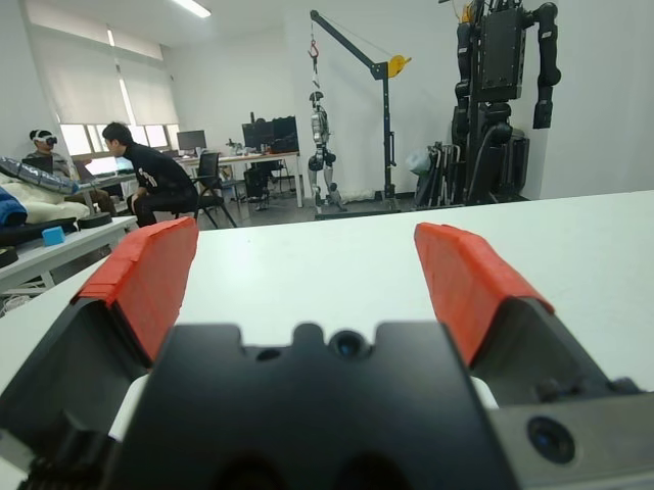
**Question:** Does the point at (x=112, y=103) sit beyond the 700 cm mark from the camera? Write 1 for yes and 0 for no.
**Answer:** 0

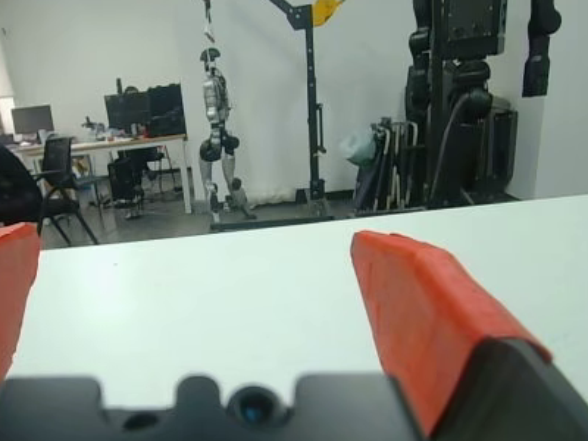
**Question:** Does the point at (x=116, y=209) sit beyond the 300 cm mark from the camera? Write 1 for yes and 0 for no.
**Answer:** 1

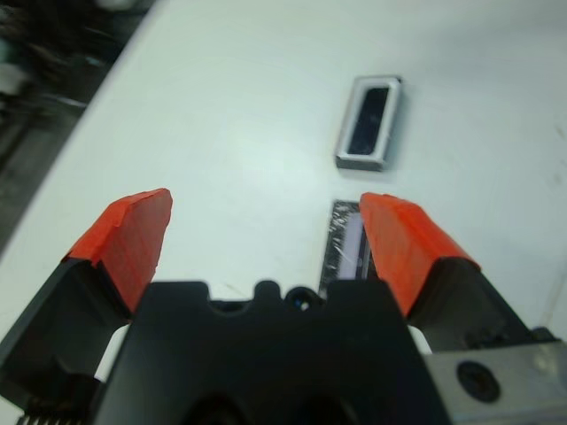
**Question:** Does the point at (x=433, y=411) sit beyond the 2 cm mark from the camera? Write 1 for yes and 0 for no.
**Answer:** 1

